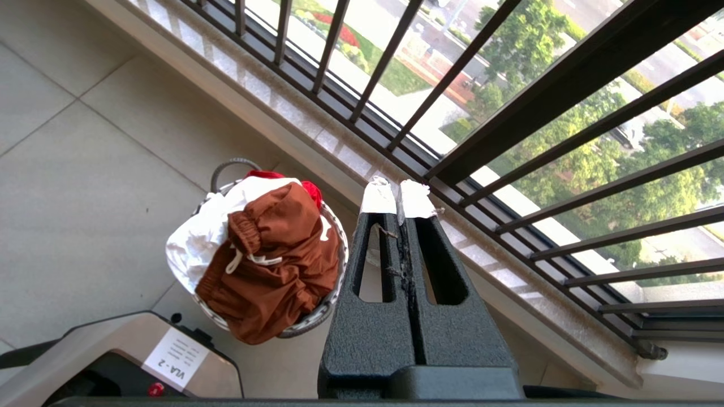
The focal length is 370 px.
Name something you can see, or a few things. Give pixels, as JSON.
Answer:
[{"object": "round white laundry basket", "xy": [334, 294]}, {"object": "rust-brown garment", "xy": [277, 254]}]

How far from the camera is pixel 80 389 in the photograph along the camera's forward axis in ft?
2.549

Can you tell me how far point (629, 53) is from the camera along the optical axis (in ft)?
1.762
